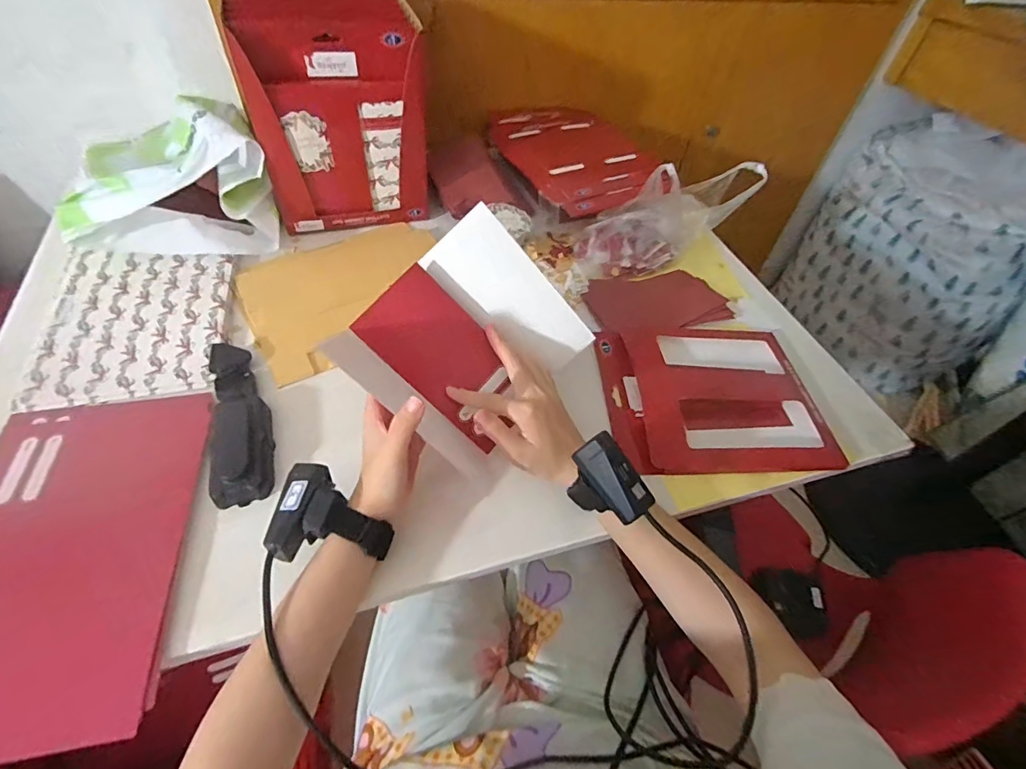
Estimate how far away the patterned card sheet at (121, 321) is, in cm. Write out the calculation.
Opposite edges: (11, 410), (232, 258)
Actual size ≈ 30.6 cm
Size in pixels = √((232 − 11)² + (410 − 258)²) = 268 px
Focal length ≈ 470 px
Depth = focal length × actual size / size in pixels = 470 × 30.6 / 268 = 53.7 cm
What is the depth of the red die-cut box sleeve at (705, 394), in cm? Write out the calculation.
Opposite edges: (598, 334), (847, 466)
Actual size ≈ 31.9 cm
Size in pixels = √((847 − 598)² + (466 − 334)²) = 282 px
Depth = focal length × actual size / size in pixels = 470 × 31.9 / 282 = 53.2 cm
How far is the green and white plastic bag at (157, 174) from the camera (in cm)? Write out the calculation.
Opposite edges: (54, 214), (278, 214)
Actual size ≈ 29.4 cm
Size in pixels = 278 − 54 = 224 px
Depth = focal length × actual size / size in pixels = 470 × 29.4 / 224 = 61.7 cm
